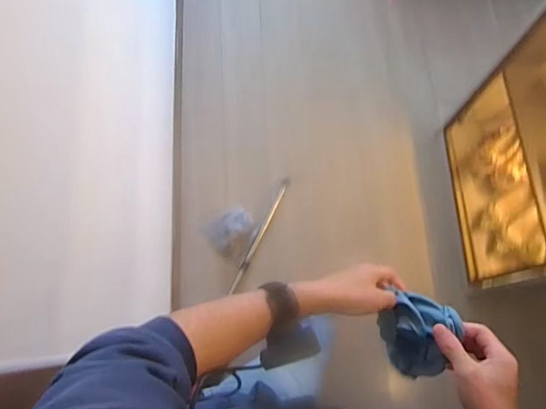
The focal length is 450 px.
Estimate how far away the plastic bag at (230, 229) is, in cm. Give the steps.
Opposite edges: (210, 247), (255, 220)
True size ≈ 17.3 cm
Apparent size = √((255 − 210)² + (247 − 220)²) = 52 px
Distance from the camera = focal length × true size ÷ apparent size = 450 × 17.3 ÷ 52 = 149.7 cm
